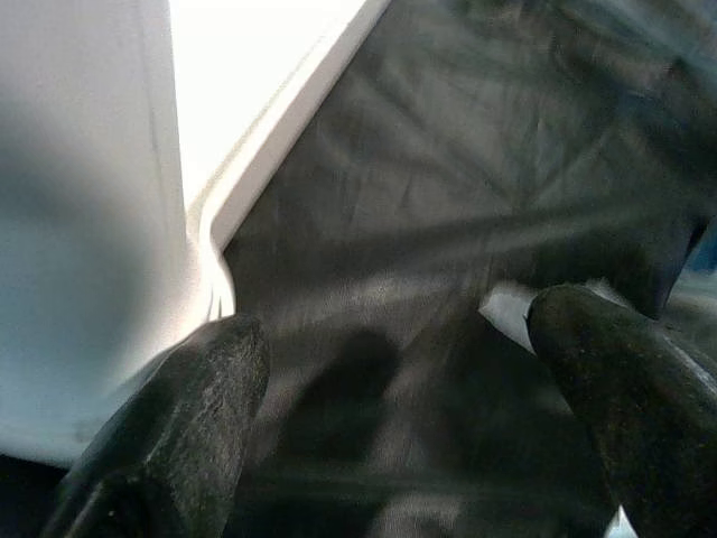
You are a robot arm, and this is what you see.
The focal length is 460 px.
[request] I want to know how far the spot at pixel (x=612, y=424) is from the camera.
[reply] 73 mm
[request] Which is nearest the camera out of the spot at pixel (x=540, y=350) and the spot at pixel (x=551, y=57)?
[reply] The spot at pixel (x=540, y=350)
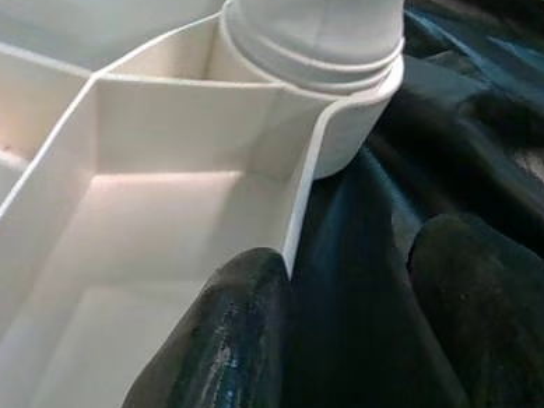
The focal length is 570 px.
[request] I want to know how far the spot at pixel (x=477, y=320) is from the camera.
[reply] 74 mm
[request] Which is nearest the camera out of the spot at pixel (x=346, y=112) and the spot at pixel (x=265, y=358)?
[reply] The spot at pixel (x=265, y=358)
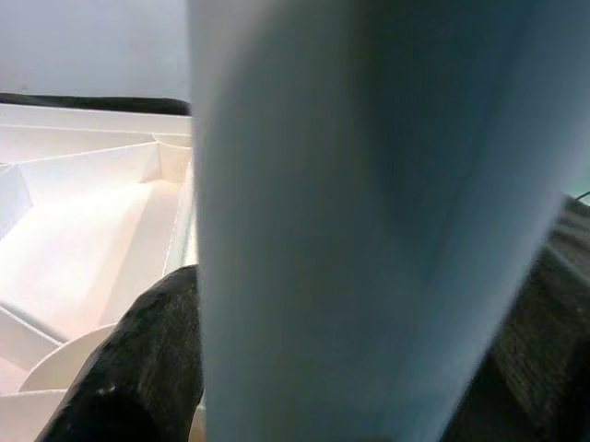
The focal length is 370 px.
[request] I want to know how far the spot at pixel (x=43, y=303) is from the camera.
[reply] 246 mm
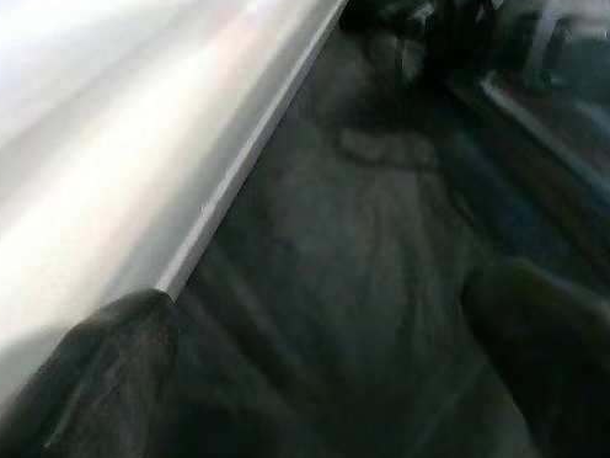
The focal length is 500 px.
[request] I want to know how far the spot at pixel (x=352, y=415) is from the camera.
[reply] 163 mm
